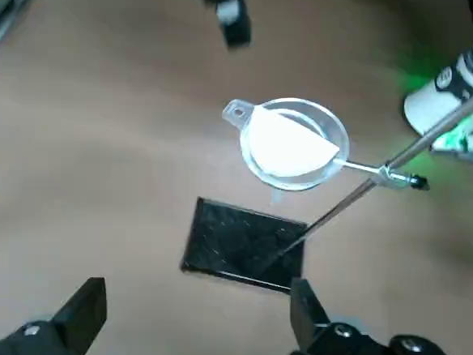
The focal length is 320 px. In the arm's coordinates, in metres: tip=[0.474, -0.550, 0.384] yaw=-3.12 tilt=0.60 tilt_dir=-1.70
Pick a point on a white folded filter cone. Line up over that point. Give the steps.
White folded filter cone: pixel (287, 140)
Spot straight below the gripper: (191, 320)
Error right in the image ≈ 0.073 m
Error up in the image ≈ 0.127 m
Image right, in the arm's axes = (cos(yaw), sin(yaw)) = (cos(-3.12), sin(-3.12)) = (-1.000, -0.022)
Image up, in the arm's axes = (-sin(yaw), cos(yaw)) = (0.022, -1.000)
Move = error right × image right + error up × image up = 0.073 × (-1.000, -0.022) + 0.127 × (0.022, -1.000) = (-0.070, -0.129) m
Goal = tip + move = (0.474, -0.550) + (-0.070, -0.129) = (0.404, -0.679) m
Distance to move = √((-0.070)² + (-0.129)²) = 0.147 m
Lined up before moving (within 0.02 m)? 0.147 ≥ 0.02, so no
